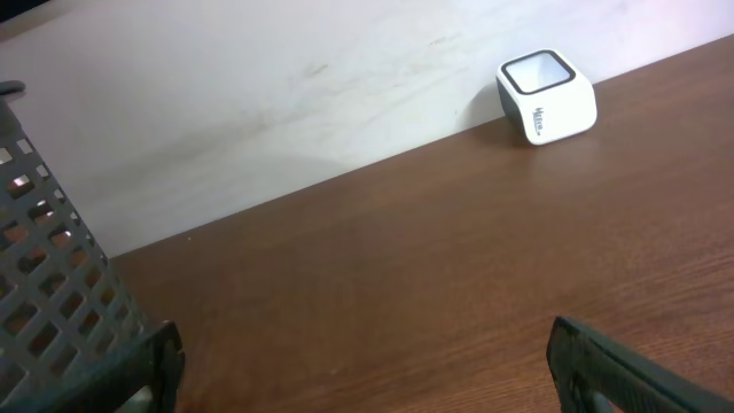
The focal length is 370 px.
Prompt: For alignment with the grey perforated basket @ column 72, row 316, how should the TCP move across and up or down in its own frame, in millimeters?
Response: 235 left, 134 down

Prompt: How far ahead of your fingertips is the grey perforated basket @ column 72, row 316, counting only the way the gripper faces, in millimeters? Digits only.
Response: 154

